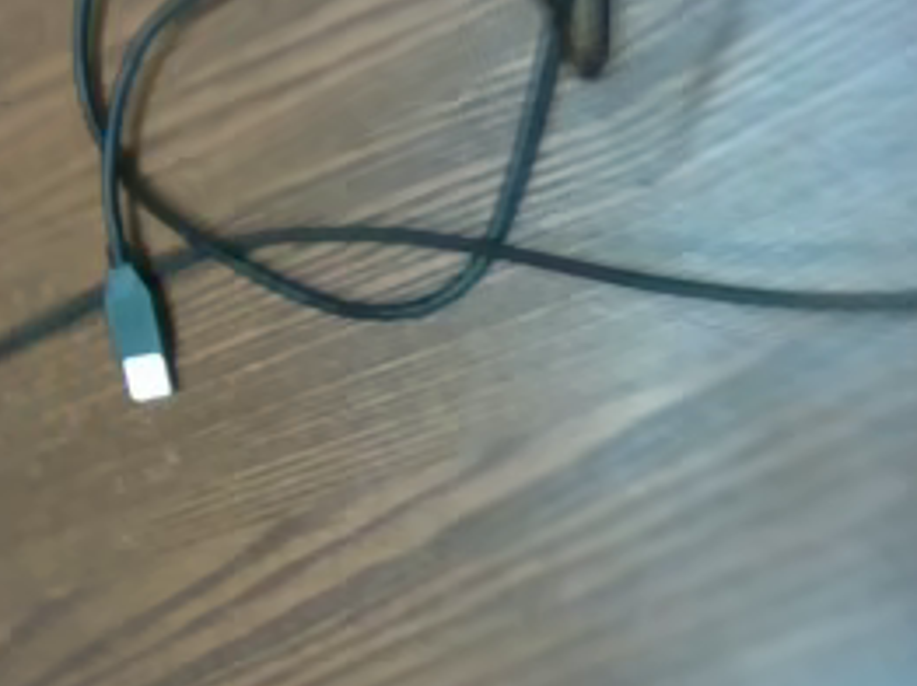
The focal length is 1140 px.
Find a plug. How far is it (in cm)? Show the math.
Location: (127, 295)
Opposite edges: (123, 263), (150, 400)
Size in pixels = sqrt((150 - 123)^2 + (400 - 263)^2) = 140 px
True size ≈ 4.3 cm
Distance = focal length * true size / size in pixels = 1140 * 4.3 / 140 = 35.0 cm
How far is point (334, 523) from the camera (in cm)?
34.2
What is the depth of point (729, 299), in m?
0.29
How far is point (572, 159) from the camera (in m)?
0.30
